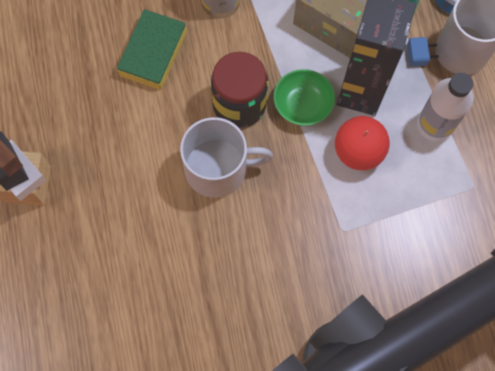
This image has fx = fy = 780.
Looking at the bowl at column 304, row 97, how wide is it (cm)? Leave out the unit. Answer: 8.6
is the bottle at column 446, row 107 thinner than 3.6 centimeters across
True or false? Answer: false
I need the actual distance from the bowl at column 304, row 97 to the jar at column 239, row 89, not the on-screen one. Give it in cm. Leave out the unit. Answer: 13.9
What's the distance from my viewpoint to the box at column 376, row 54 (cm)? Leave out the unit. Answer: 99.1
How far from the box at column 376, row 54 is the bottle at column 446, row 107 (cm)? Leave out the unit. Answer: 13.5
